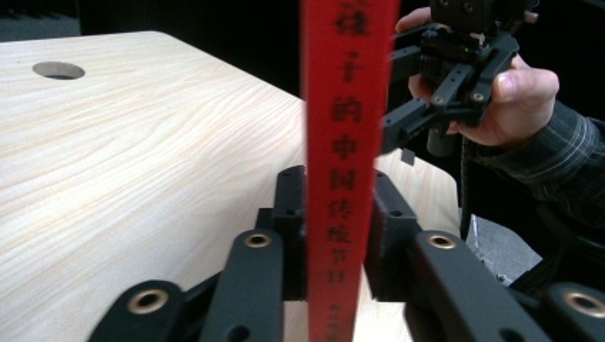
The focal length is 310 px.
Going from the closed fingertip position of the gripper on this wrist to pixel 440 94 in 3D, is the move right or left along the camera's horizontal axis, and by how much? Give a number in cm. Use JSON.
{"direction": "right", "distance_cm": 7.5}

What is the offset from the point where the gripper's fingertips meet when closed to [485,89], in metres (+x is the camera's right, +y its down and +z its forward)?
(0.103, -0.057, 0.076)

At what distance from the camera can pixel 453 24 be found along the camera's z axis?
0.225 metres

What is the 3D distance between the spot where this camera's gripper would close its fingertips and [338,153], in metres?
0.054

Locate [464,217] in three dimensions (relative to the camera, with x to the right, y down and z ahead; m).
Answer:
(0.217, 0.062, 0.409)

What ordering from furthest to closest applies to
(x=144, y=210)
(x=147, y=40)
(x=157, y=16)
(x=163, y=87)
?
(x=157, y=16)
(x=147, y=40)
(x=163, y=87)
(x=144, y=210)

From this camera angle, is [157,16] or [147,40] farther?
[157,16]

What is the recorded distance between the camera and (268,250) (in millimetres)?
70

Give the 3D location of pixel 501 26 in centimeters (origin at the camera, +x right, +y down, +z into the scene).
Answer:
(14.1, -10.2, 21.6)

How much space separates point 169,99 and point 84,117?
0.106 m

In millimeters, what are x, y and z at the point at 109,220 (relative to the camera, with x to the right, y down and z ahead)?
(-146, 38, 233)

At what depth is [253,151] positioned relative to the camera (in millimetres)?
371

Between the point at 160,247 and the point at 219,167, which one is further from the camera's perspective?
the point at 219,167

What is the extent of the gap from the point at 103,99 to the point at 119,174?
0.139 meters

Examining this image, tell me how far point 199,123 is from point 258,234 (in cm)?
33.5

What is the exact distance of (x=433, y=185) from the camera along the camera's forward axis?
0.445 meters

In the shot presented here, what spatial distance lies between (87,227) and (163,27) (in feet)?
4.354

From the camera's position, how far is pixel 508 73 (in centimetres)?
21.0

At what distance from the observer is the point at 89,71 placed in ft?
1.291

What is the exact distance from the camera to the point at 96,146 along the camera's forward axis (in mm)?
292

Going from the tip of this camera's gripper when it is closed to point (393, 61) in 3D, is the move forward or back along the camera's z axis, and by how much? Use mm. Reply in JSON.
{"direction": "forward", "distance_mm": 115}

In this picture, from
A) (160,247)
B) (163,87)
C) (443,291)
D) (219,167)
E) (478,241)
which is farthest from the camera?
(478,241)

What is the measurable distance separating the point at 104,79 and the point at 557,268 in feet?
2.036

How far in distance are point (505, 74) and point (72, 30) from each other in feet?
8.692

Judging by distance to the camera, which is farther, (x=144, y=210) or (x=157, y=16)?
(x=157, y=16)

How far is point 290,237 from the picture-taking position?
0.080 metres

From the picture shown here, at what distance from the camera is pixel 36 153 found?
0.262 meters
